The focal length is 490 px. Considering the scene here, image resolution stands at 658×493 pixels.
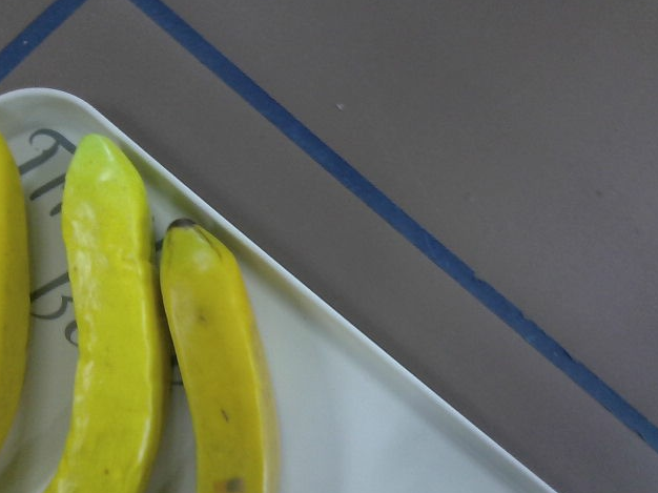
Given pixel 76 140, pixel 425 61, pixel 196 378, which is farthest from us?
pixel 425 61

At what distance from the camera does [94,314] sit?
188 mm

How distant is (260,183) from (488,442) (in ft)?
0.53

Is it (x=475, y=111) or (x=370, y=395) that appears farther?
(x=475, y=111)

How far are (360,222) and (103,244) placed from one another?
0.11 metres

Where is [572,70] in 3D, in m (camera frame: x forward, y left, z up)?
(0.258, -0.128, 0.093)

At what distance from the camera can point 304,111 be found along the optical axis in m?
0.24

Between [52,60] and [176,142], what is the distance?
0.220ft

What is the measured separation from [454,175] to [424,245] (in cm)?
3.9

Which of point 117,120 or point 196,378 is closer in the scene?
point 196,378

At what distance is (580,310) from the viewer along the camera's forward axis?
9.72 inches

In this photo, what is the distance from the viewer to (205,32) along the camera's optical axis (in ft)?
0.77

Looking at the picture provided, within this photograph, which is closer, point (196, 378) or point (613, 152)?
point (196, 378)

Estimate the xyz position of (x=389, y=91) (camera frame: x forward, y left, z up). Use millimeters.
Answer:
(244, -30, 77)

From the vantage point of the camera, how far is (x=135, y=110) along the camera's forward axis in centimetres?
22.7

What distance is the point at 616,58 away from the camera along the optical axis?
0.860 feet

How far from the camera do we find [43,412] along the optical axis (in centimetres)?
21.1

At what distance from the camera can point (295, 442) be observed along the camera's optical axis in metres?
0.22

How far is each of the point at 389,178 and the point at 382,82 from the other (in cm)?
4.8

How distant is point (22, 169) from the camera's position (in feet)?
0.71

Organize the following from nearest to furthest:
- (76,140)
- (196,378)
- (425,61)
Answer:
(196,378)
(76,140)
(425,61)

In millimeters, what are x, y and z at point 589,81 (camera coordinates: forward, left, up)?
(259, -137, 87)

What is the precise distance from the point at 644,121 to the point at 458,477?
0.684ft
